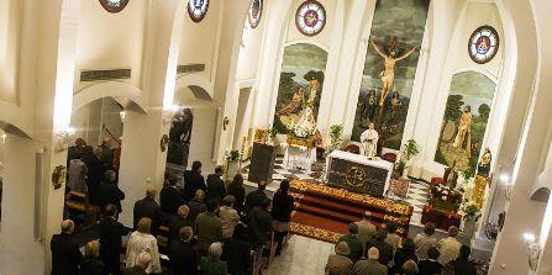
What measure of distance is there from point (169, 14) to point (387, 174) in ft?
26.9

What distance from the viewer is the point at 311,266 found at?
11753 millimetres

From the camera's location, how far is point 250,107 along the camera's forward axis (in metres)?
19.1

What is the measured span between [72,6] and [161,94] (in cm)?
362

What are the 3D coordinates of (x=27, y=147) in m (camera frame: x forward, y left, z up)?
(8.71, 3.78, -0.15)

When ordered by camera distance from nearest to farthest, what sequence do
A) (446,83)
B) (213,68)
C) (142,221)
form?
(142,221)
(213,68)
(446,83)

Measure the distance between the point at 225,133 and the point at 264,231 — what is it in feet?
17.6

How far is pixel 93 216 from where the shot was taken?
1158 cm

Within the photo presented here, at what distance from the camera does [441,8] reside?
18.9m

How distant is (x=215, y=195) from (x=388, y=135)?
10.5 metres

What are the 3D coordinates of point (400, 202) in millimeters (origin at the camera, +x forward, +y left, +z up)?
(16569, -3638, -1910)

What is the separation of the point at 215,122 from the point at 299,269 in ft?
16.6

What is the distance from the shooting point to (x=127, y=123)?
39.9ft

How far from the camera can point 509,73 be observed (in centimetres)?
1702

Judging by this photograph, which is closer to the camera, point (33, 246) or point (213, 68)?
point (33, 246)

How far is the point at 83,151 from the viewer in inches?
498

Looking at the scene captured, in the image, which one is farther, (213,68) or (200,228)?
(213,68)

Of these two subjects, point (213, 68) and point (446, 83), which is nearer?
point (213, 68)

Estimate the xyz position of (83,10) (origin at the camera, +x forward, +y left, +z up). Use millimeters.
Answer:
(9526, 3186, 2101)

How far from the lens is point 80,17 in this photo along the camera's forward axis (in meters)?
9.51

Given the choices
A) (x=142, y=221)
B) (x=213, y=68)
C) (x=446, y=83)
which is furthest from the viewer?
(x=446, y=83)

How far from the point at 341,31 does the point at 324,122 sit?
3.31 metres

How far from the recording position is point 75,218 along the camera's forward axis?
11.7 meters
